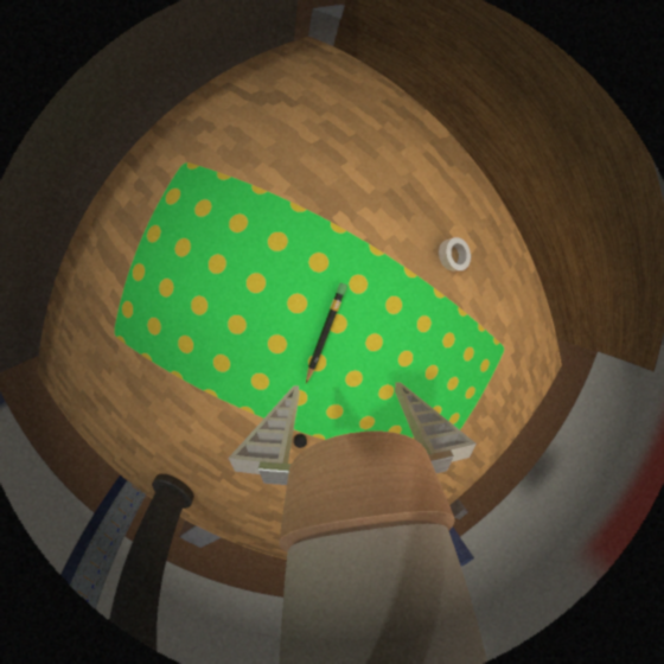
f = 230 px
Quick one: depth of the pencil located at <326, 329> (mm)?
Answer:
276 mm
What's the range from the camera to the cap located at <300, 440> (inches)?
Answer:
11.9 in
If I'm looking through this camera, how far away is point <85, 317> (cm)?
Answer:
21.4 cm
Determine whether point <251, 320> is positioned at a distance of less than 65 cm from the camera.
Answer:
yes
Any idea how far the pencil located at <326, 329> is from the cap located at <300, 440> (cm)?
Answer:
16.8 cm
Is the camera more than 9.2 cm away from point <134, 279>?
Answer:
yes
